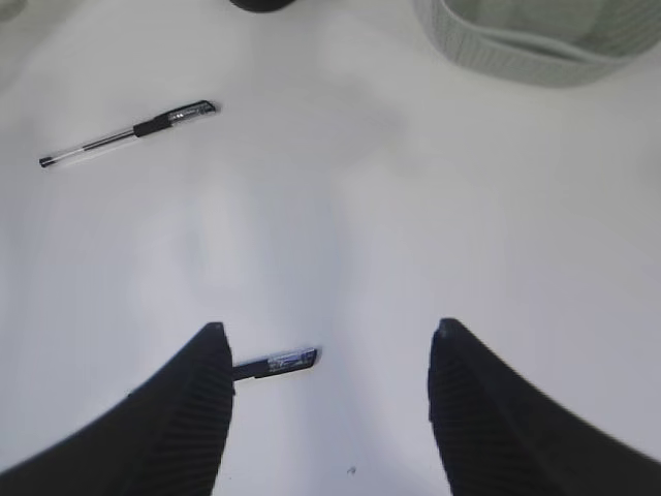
Input: State whether the pen at (184, 114) appears left or right of the gripper.
A: left
B: right
Output: A
Input: How far forward must the end effector still travel before its fingertips draw level with the pen at (184, 114)?
A: 7.2cm
B: 15.1cm
C: 31.8cm
D: 67.0cm
Output: C
